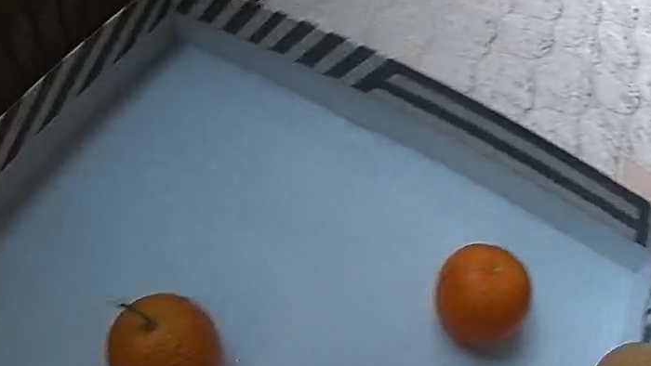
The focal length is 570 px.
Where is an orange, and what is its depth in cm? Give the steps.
Position in the image: (484, 291)
Edges: (483, 243), (483, 346)
Apparent size = 346 - 243 = 103 px
True size: about 3.2 cm
Distance = focal length * true size / apparent size = 570 * 3.2 / 103 = 17.7 cm
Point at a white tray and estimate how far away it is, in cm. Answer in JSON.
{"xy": [257, 165], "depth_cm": 21.1}
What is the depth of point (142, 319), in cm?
14.8
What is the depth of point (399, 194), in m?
0.21
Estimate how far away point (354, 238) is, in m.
0.20
